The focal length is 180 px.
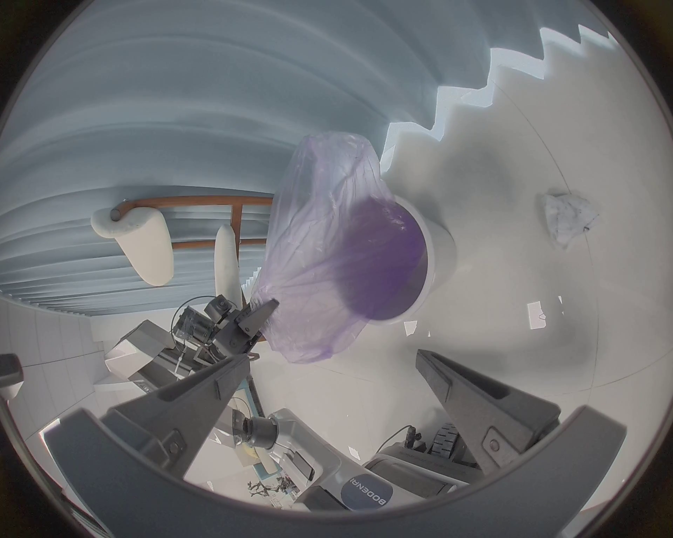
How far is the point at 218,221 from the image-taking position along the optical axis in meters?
0.579

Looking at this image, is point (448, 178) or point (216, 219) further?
point (216, 219)

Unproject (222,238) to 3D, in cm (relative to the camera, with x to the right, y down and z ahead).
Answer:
(-30.6, -8.6, 43.8)

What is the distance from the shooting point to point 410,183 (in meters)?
0.459

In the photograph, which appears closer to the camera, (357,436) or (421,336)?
(421,336)

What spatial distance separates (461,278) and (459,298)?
4.9cm

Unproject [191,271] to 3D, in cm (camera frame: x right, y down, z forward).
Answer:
(-102.5, 0.9, 108.6)

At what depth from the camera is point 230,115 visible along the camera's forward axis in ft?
0.782

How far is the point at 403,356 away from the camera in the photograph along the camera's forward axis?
0.519m

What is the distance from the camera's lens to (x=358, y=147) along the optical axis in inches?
8.10

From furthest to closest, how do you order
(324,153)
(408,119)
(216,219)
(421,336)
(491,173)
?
(216,219) → (421,336) → (408,119) → (491,173) → (324,153)

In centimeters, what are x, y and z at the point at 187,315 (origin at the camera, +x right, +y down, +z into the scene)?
(-25.8, 7.8, 25.8)

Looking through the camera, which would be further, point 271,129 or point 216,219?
point 216,219

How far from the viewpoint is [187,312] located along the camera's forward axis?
0.260 metres

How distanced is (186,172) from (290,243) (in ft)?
1.261

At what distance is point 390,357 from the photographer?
1.836 feet

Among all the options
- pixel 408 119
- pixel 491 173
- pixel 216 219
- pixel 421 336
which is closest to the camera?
pixel 491 173

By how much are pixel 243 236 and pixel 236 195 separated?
1.242 ft

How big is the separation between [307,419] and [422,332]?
129.4 cm

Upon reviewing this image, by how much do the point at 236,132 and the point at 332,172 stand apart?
0.326 metres

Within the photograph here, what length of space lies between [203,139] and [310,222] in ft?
1.317

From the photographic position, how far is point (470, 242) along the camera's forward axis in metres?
0.361

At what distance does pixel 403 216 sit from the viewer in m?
0.271
